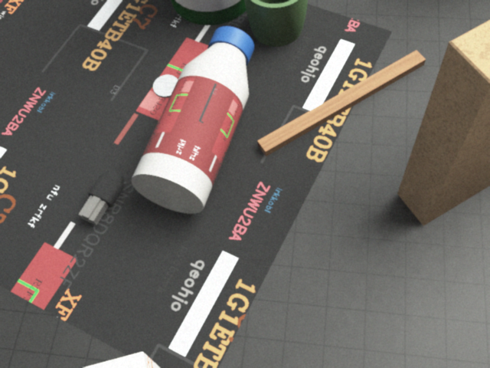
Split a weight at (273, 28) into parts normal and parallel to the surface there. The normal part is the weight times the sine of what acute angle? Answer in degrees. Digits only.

4

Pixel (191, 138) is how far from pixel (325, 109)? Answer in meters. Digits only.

0.103

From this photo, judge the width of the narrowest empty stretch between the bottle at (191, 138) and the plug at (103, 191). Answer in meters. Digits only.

0.017

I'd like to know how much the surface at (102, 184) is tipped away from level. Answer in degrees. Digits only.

1

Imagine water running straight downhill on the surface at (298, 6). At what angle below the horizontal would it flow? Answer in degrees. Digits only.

89

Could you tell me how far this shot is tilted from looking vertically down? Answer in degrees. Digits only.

28

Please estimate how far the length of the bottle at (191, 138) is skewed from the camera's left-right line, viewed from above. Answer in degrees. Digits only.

71

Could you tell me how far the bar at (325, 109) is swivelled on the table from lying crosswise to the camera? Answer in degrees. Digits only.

32

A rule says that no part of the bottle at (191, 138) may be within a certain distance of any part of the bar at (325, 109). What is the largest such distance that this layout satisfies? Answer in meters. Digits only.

0.017

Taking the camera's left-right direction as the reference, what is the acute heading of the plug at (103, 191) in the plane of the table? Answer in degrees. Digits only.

64

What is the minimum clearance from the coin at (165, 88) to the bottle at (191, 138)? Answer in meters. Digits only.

0.016

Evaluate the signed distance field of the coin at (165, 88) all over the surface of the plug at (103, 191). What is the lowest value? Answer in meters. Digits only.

0.069

